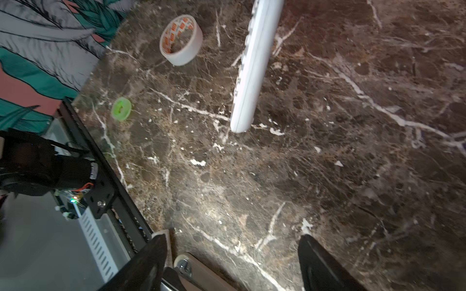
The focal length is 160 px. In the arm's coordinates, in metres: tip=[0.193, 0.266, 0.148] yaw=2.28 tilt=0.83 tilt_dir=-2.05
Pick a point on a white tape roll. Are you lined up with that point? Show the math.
White tape roll: pixel (183, 22)
Spot straight below the gripper: (269, 220)
Offset right in the image ≈ -0.145 m
Offset up in the image ≈ 0.362 m
Image right, in the arm's axes = (cos(yaw), sin(yaw)) = (cos(2.28), sin(2.28)) = (-0.651, 0.759)
Image up, in the arm's axes = (-sin(yaw), cos(yaw)) = (-0.759, -0.651)
Move = offset right · image right + offset up · image up = -0.145 · (-0.651, 0.759) + 0.362 · (-0.759, -0.651) = (-0.180, -0.346) m
New position = tip + move = (0.193, 0.266) + (-0.180, -0.346) = (0.013, -0.080) m
Length of the move = √((-0.180)² + (-0.346)²) = 0.390 m
Lined up (within 0.02 m)? 0.390 ≥ 0.02, so no
